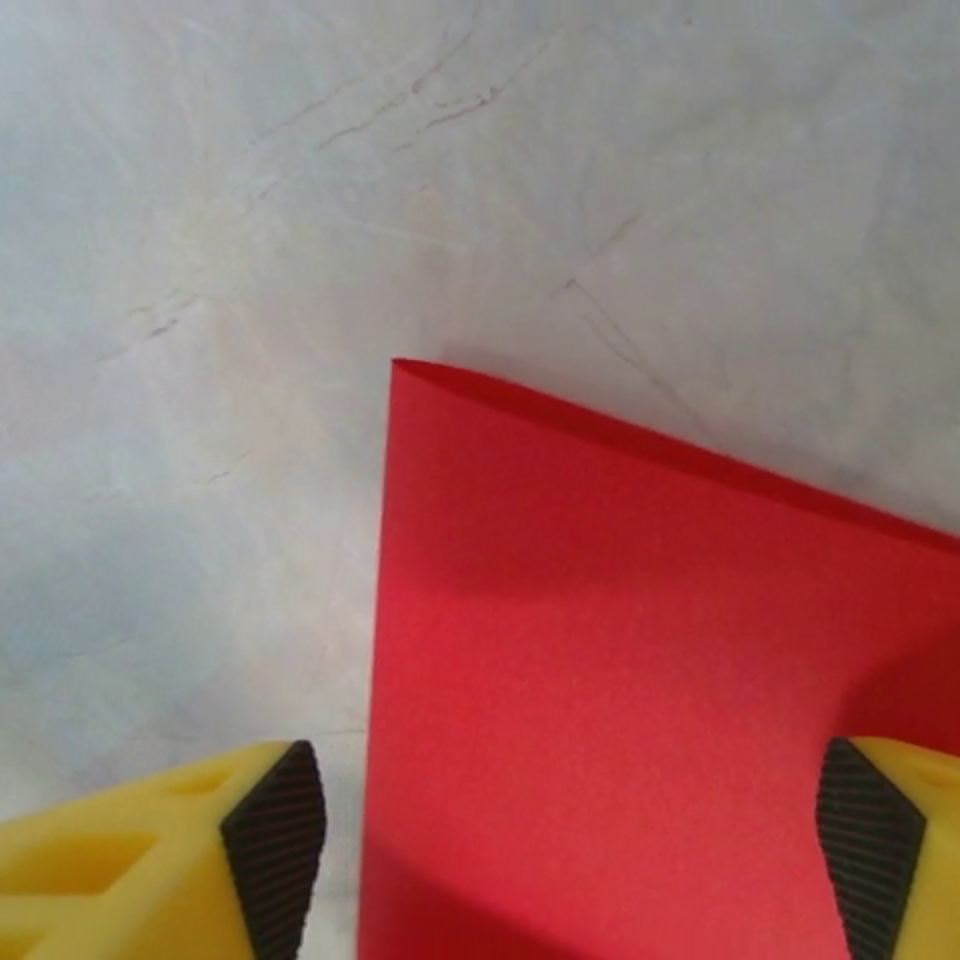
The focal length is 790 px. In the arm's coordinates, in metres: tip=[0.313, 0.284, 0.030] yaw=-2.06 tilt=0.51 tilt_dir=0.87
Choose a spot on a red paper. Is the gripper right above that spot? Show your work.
Red paper: at (635, 629)
Where the gripper would land: (637, 690)
Error right in the picture ≈ -0.001 m
Error up in the picture ≈ 0.010 m
Picture right, in the arm's axes = (cos(yaw), sin(yaw)) = (cos(-2.06), sin(-2.06)) = (-0.470, -0.883)
Picture up, in the arm's axes = (-sin(yaw), cos(yaw)) = (0.883, -0.470)
Move = error right × picture right + error up × picture up = -0.001 × (-0.470, -0.883) + 0.010 × (0.883, -0.470) = (0.009, -0.004) m
Goal = tip + move = (0.313, 0.284) + (0.009, -0.004) = (0.322, 0.280) m
Distance to move = √(0.009² + (-0.004)²) = 0.010 m
Lined up (within 0.02 m)? 0.010 < 0.02, so yes
